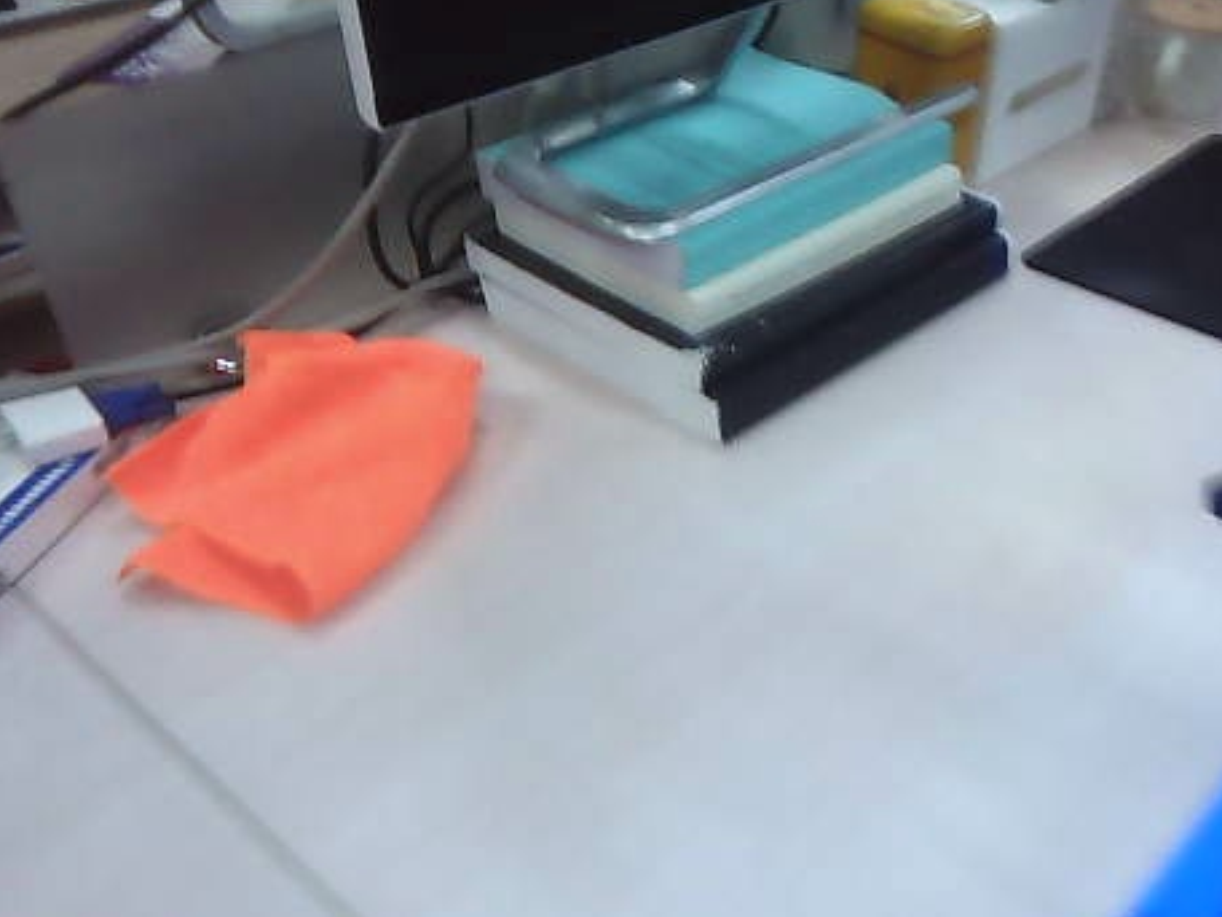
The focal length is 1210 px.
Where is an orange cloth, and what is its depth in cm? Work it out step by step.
Position in the image: (288, 489)
Edges: (170, 429), (434, 502)
Size in the image = √((434 − 170)² + (502 − 429)²) = 274 px
Actual size ≈ 14.7 cm
Depth = focal length × actual size / size in the image = 1210 × 14.7 / 274 = 64.9 cm
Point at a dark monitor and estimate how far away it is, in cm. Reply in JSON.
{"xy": [438, 36], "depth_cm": 55.4}
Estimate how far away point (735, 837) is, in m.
0.490
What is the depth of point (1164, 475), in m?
0.682
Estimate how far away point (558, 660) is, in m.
0.563
